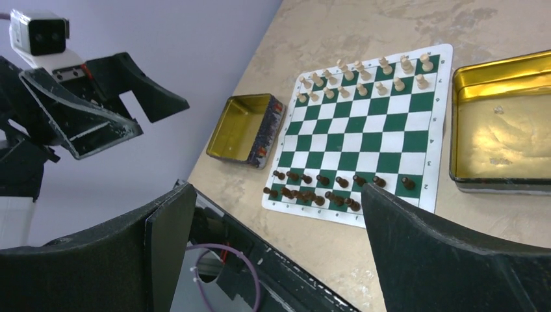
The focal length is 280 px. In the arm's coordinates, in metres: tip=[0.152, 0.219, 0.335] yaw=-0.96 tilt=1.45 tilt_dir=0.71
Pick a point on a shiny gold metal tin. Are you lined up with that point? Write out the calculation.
Shiny gold metal tin: pixel (499, 155)
Where the gripper would land, going straight down: (431, 267)
Offset right in the picture ≈ 0.118 m
Offset up in the picture ≈ 0.129 m
Picture right, in the arm's axes = (cos(yaw), sin(yaw)) = (cos(-0.96), sin(-0.96)) = (0.574, -0.819)
Picture up, in the arm's axes = (-sin(yaw), cos(yaw)) = (0.819, 0.574)
Move = offset right * picture right + offset up * picture up = 0.118 * (0.574, -0.819) + 0.129 * (0.819, 0.574) = (0.173, -0.023) m
Goal = tip + move = (0.152, 0.219) + (0.173, -0.023) = (0.325, 0.196) m
Distance to move = sqrt(0.173^2 + (-0.023)^2) = 0.175 m
Lined up (within 0.02 m)? 0.175 >= 0.02, so no
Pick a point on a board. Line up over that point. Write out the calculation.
Board: pixel (370, 136)
Where the gripper would land, going straight down: (431, 267)
Offset right in the picture ≈ -0.047 m
Offset up in the picture ≈ 0.228 m
Picture right, in the arm's axes = (cos(yaw), sin(yaw)) = (cos(-0.96), sin(-0.96)) = (0.574, -0.819)
Picture up, in the arm's axes = (-sin(yaw), cos(yaw)) = (0.819, 0.574)
Move = offset right * picture right + offset up * picture up = -0.047 * (0.574, -0.819) + 0.228 * (0.819, 0.574) = (0.160, 0.169) m
Goal = tip + move = (0.152, 0.219) + (0.160, 0.169) = (0.312, 0.388) m
Distance to move = sqrt(0.160^2 + 0.169^2) = 0.233 m
Lined up before the move (within 0.02 m)? 0.233 >= 0.02, so no
